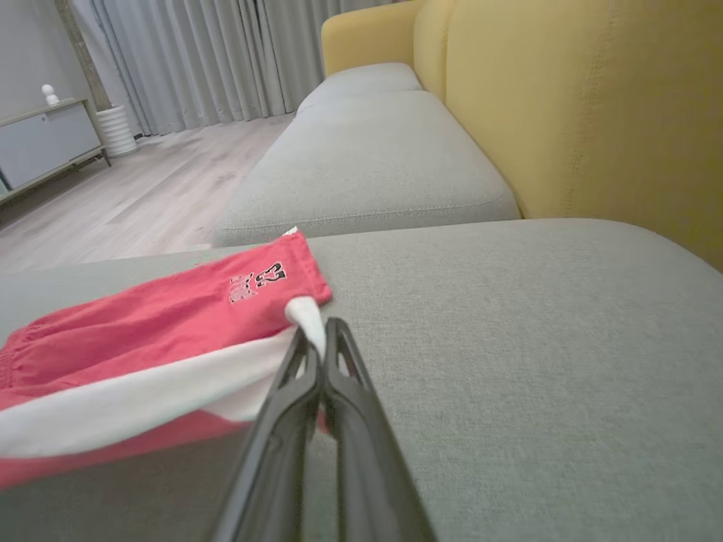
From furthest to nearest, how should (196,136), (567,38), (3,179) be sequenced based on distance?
(196,136), (3,179), (567,38)

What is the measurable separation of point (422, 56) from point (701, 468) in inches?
83.69

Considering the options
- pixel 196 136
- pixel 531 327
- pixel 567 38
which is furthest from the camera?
pixel 196 136

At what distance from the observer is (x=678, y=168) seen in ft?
1.773

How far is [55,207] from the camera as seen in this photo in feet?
6.748

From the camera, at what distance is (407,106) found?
120.7cm

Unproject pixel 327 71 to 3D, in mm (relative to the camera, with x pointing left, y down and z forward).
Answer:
(241, -1370, 2638)

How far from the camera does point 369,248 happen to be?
0.453 metres

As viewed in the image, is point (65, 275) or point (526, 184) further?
point (526, 184)

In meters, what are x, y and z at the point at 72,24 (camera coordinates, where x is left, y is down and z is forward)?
(2.145, -1.857, 2.604)

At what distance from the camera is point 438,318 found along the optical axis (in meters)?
0.327

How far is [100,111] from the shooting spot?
2861mm

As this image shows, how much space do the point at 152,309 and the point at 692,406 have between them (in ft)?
1.376

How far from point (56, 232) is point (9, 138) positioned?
74.7 centimetres

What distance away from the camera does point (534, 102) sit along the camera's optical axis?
64.5 cm

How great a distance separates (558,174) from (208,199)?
64.23 inches

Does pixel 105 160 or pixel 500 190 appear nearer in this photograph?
pixel 500 190

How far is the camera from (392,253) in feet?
1.431

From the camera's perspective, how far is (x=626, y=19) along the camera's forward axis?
0.471m

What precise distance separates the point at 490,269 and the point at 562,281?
0.064m

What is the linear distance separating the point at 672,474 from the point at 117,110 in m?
3.695

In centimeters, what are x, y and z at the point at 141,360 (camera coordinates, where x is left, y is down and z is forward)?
(17.0, 6.9, 26.6)
